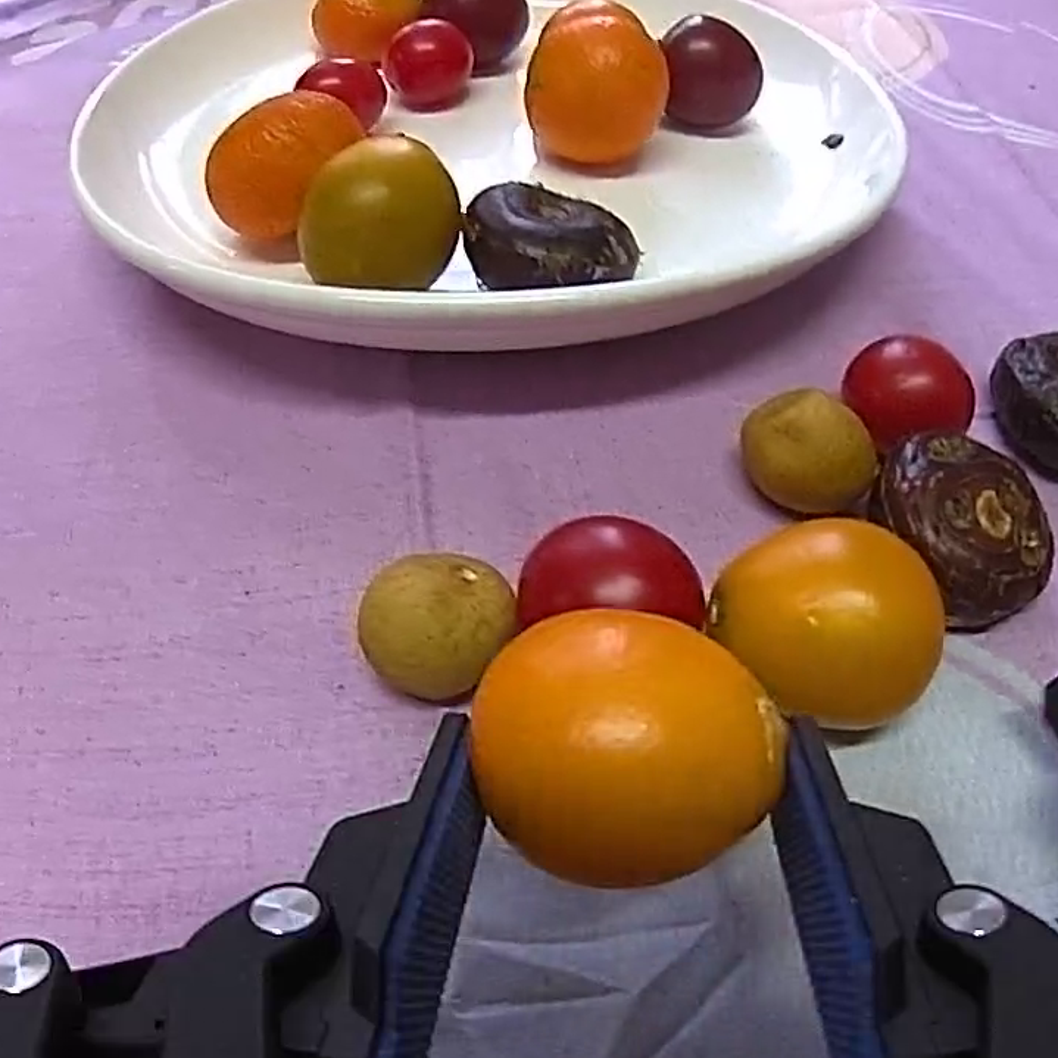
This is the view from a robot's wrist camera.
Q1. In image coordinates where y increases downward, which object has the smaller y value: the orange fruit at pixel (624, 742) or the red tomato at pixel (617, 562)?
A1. the red tomato

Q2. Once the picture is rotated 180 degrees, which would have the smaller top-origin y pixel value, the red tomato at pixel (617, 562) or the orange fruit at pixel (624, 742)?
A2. the orange fruit

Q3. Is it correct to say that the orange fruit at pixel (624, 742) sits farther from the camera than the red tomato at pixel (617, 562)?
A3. no

